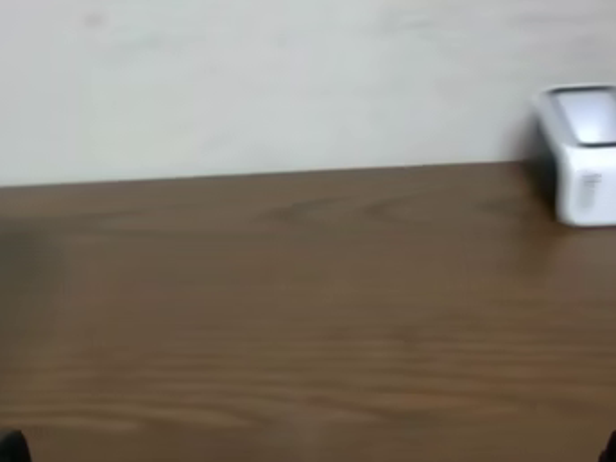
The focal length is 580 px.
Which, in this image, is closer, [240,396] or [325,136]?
[240,396]

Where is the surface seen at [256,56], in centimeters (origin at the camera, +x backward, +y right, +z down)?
(-55.7, -4.8, -16.4)

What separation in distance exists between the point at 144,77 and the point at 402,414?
411 mm

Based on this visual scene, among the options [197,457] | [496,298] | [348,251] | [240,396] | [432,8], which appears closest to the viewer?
[197,457]

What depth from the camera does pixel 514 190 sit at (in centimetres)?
55.0

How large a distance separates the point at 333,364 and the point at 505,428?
0.346 ft

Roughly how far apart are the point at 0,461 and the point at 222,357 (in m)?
0.28

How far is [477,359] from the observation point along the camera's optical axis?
0.35 m

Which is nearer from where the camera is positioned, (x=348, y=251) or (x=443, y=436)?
(x=443, y=436)

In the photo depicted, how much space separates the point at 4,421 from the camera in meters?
0.33

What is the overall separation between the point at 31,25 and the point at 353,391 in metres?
0.46

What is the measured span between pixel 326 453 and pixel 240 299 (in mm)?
151

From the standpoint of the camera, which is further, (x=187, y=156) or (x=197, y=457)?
(x=187, y=156)

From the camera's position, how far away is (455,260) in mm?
448

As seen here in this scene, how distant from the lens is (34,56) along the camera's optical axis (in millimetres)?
561

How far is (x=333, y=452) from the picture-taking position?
0.970ft

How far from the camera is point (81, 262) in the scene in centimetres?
47.9

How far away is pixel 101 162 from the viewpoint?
24.02 inches

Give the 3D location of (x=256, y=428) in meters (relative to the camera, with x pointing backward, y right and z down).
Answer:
(-0.313, -0.028, 0.108)

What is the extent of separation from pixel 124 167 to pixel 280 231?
21.0 cm

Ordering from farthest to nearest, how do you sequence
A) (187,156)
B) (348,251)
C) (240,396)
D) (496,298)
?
1. (187,156)
2. (348,251)
3. (496,298)
4. (240,396)

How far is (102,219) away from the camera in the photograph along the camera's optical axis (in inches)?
21.44

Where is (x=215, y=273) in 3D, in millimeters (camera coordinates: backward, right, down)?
(-452, -71, 33)
